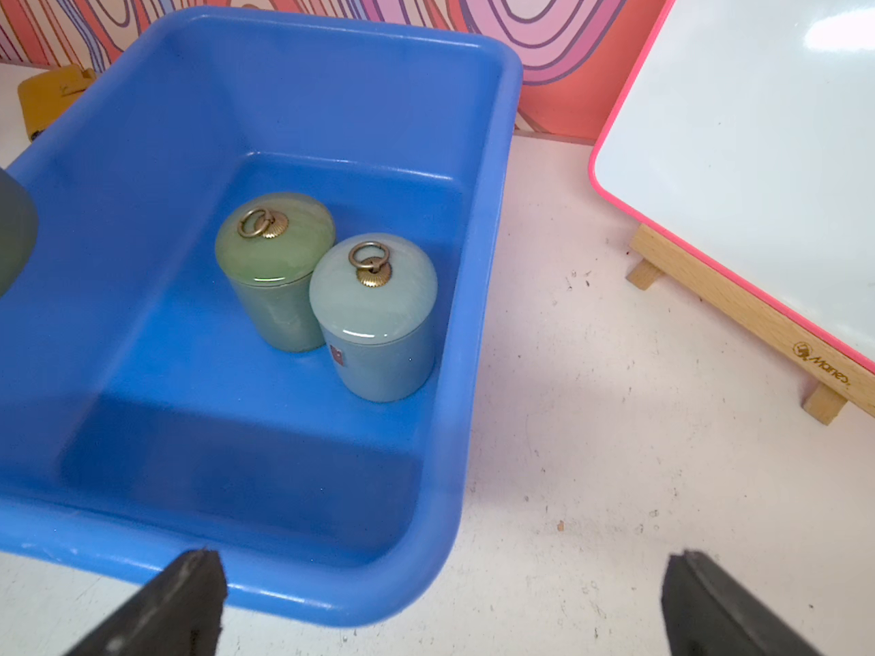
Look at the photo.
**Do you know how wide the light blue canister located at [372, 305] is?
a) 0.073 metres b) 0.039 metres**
a

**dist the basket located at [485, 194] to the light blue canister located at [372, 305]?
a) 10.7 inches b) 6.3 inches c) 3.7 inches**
c

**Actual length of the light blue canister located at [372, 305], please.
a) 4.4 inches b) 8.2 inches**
a

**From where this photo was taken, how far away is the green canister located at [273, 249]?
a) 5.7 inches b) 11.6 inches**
b

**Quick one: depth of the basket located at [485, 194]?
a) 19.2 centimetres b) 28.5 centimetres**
b

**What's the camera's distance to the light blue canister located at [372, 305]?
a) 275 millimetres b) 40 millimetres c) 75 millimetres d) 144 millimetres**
a

